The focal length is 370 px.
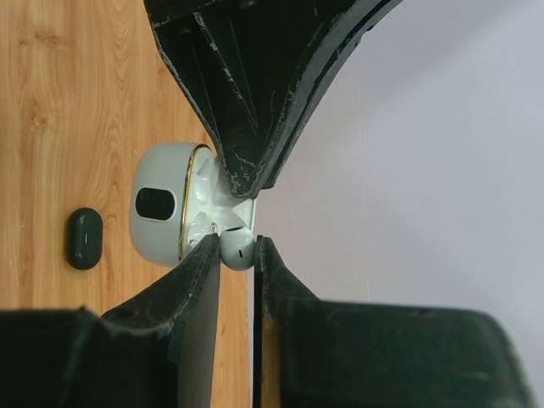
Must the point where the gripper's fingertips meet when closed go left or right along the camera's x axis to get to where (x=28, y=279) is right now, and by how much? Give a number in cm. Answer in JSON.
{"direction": "left", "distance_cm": 22.0}

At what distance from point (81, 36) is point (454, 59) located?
0.55 m

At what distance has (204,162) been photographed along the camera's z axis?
0.16 m

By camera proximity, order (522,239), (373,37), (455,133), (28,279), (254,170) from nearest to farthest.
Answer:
(254,170)
(28,279)
(522,239)
(455,133)
(373,37)

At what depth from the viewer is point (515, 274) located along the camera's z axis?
1.807 ft

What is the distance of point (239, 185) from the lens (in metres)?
0.16

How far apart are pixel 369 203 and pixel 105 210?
424 millimetres

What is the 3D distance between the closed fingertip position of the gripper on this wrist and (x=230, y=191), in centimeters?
2.7

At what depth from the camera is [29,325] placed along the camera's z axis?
31mm

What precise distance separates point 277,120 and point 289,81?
0.02 metres

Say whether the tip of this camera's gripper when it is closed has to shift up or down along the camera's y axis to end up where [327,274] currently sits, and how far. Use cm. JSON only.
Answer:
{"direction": "down", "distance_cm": 10.8}

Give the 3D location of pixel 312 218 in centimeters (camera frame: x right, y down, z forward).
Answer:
(7.3, 2.6, 68.0)

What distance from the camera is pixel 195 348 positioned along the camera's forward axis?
7.4 cm

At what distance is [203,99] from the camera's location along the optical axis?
0.468 ft

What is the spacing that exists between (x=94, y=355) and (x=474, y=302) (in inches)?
25.08

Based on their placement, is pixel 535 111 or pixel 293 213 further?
pixel 293 213

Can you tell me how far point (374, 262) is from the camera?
0.63 meters

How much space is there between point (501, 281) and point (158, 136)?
1.790 ft

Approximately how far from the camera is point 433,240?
0.60m

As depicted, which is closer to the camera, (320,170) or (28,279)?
(28,279)

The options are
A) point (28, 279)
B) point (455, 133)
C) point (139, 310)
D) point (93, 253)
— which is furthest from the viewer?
point (455, 133)

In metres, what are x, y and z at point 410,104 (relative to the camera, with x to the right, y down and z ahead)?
(0.230, -0.166, 0.621)

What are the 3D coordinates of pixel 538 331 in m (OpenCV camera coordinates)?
(0.372, 0.178, 0.536)

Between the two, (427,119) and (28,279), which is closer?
(28,279)

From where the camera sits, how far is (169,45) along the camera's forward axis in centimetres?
12.9

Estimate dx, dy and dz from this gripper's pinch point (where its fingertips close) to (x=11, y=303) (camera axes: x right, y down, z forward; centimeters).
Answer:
(-22.6, 7.5, 17.2)

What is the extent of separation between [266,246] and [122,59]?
1.443 ft
